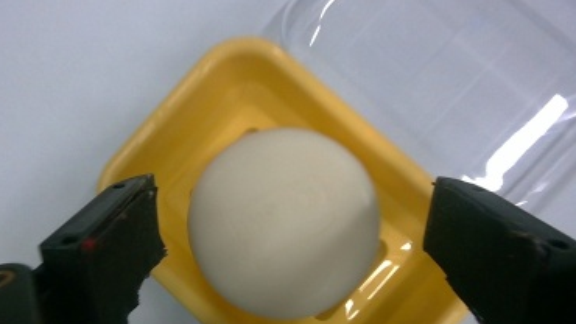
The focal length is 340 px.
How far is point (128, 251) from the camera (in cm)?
7.9
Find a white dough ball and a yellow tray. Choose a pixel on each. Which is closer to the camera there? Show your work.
White dough ball: at (284, 221), depth ≈ 10.1 cm
Yellow tray: at (243, 83), depth ≈ 14.7 cm
Comparison: 10.1 < 14.7
Answer: white dough ball
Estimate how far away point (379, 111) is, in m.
0.16
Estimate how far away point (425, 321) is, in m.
0.12
